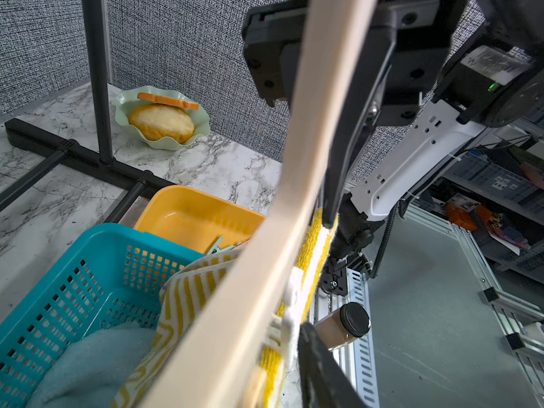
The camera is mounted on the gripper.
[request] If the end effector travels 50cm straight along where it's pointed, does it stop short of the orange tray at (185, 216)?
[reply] No.
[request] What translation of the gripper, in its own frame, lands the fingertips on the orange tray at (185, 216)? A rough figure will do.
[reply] 12cm left, then 16cm down, then 35cm forward.
